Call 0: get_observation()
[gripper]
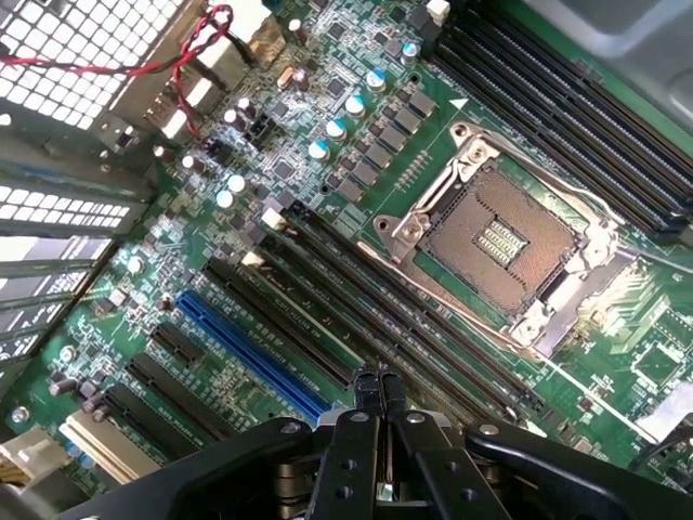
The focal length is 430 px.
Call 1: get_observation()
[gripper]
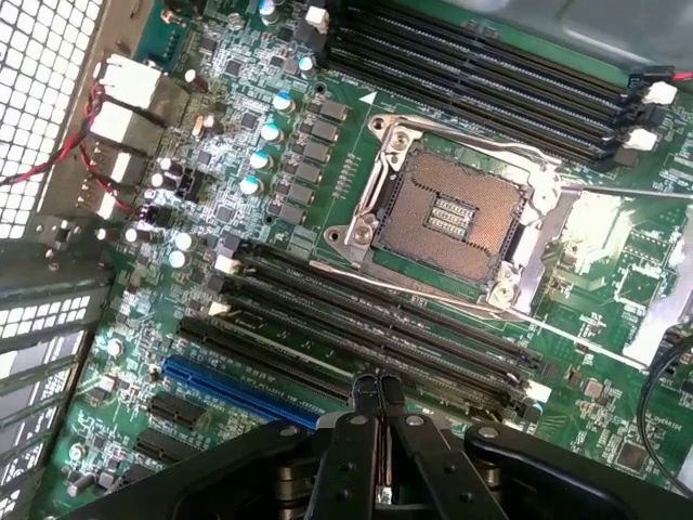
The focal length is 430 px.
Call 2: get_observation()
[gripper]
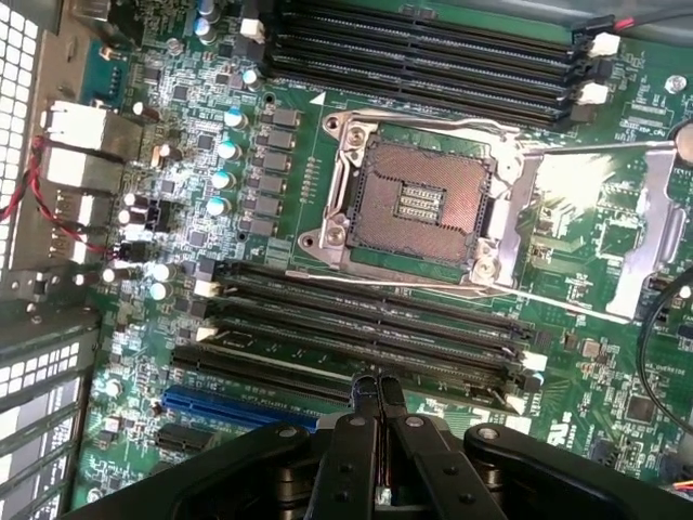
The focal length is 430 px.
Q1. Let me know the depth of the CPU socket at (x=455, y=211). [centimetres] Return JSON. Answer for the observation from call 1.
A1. {"result_cm": 19.7}

